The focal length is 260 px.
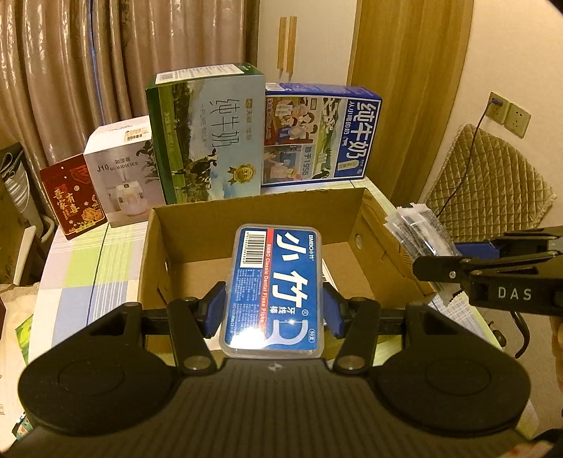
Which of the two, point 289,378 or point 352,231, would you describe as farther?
point 352,231

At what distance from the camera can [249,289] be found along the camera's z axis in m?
0.13

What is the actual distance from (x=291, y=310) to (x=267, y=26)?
3.850 feet

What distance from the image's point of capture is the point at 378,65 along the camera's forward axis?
21.59 inches

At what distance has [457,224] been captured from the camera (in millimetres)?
758

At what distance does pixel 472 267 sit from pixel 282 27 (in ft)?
3.23

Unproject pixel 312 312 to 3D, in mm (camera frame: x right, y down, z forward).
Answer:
(19, 44, 125)

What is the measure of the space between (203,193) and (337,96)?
336 millimetres

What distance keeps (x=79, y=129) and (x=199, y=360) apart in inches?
57.39

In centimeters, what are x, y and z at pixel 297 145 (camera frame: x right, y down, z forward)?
(4.9, -16.6, 54.2)

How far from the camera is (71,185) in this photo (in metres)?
0.38

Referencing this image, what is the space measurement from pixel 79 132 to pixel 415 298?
1.50 m

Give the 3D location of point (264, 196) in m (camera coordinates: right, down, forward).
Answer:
(-0.014, -0.038, 0.367)

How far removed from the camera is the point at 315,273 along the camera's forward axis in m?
0.14

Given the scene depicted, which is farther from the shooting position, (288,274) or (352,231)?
(352,231)

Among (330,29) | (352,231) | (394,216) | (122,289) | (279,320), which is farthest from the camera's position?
(330,29)

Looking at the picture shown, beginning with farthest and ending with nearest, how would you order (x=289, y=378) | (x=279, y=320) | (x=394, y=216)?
(x=394, y=216) → (x=279, y=320) → (x=289, y=378)

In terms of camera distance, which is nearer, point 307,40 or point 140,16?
point 307,40

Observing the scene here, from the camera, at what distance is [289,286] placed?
0.13 meters

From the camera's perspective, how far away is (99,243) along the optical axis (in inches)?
17.22

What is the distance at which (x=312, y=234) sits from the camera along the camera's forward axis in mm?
157

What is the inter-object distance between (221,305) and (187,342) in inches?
2.14

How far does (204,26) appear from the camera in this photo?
96.7 cm
